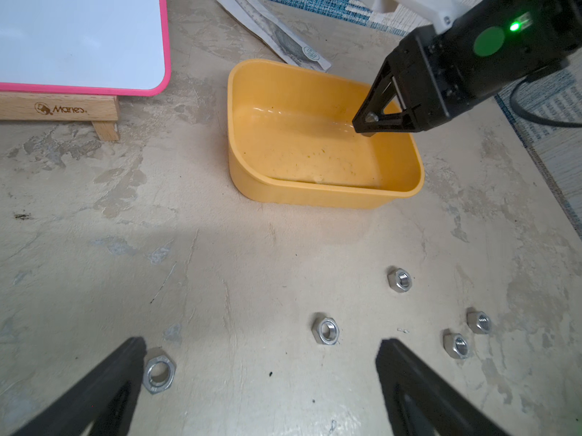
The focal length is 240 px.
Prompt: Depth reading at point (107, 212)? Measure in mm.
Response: 221 mm.

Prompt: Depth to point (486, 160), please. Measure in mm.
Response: 509 mm.

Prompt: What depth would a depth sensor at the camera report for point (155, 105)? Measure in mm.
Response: 283 mm.

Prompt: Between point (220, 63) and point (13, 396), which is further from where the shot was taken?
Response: Point (220, 63).

